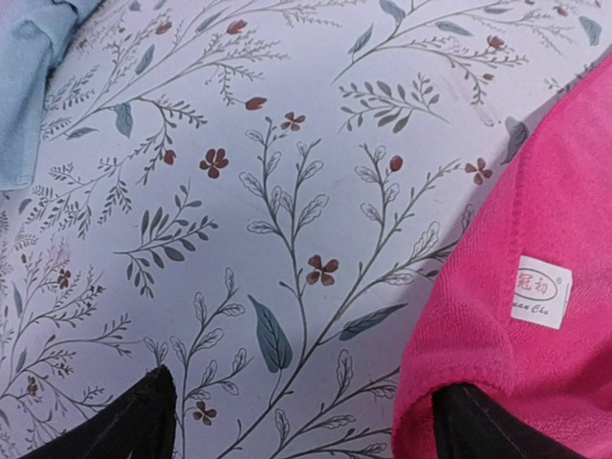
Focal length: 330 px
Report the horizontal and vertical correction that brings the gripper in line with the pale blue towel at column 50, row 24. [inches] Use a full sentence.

Lining the jaws up with the pale blue towel at column 50, row 24 requires a translation of 9.5 inches left and 6.8 inches up.

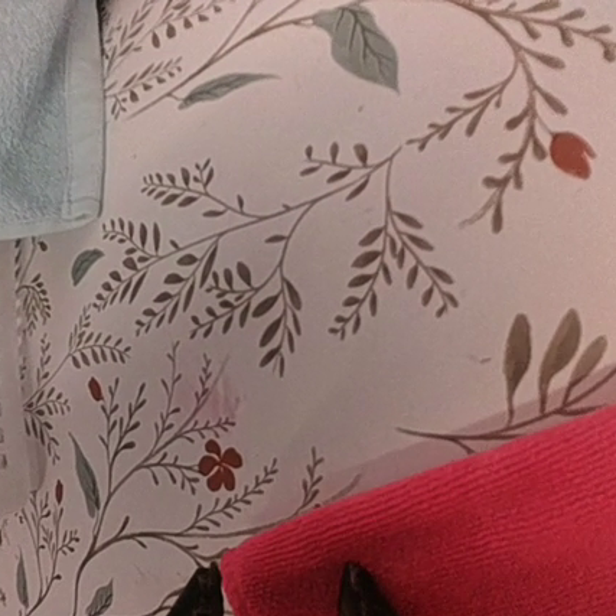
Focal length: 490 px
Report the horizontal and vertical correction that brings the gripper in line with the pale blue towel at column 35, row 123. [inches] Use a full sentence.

Lining the jaws up with the pale blue towel requires a translation of 3.9 inches left and 3.7 inches up.

